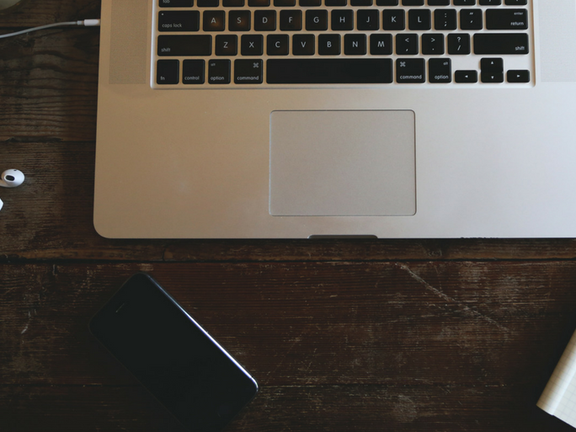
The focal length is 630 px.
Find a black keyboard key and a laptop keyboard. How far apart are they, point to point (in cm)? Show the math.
Black keyboard key: at (328, 72), depth ≈ 46.4 cm
Laptop keyboard: at (343, 15), depth ≈ 46.8 cm
Offset in the image plane ≈ 4.4 cm
Depth offset = 46.8 - 46.4 = 0.4 cm
Total distance = √(offset in the image plane² + depth offset²) = √(4.4² + 0.4²) = 4.4 cm
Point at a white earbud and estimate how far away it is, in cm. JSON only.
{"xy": [4, 178], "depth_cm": 47.7}
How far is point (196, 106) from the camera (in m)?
0.461
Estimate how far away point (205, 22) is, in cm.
46.8
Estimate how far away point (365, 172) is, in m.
0.460
